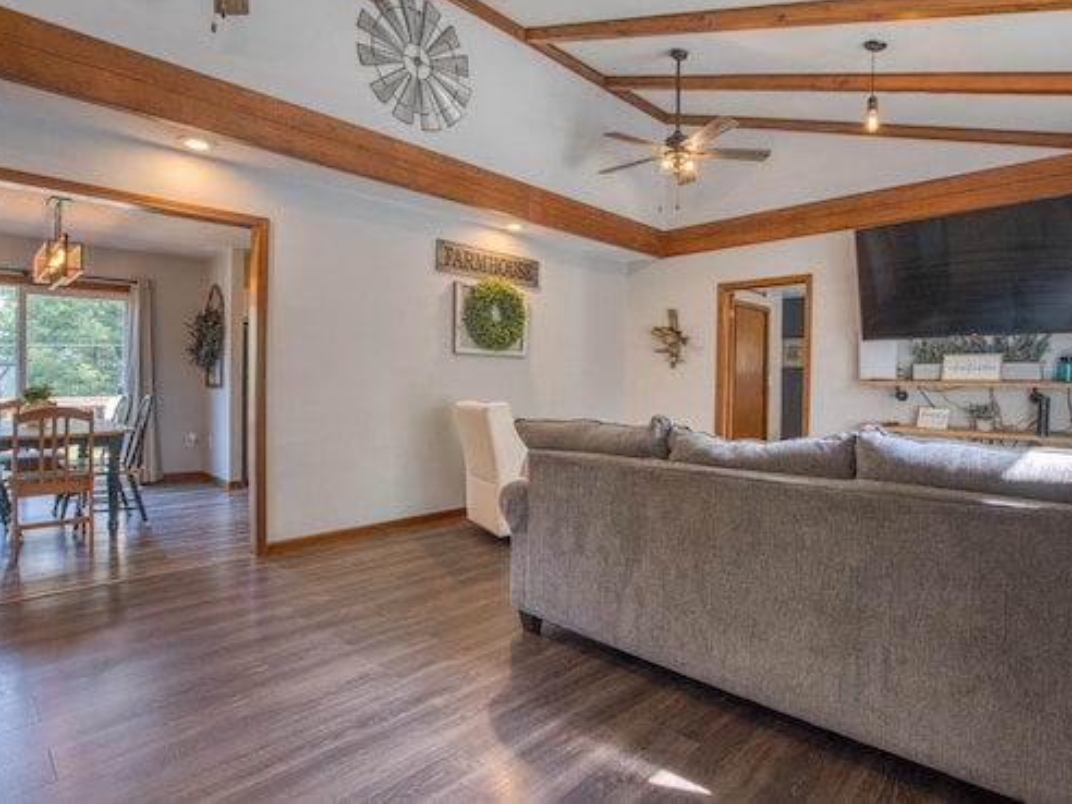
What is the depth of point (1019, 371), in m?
4.488
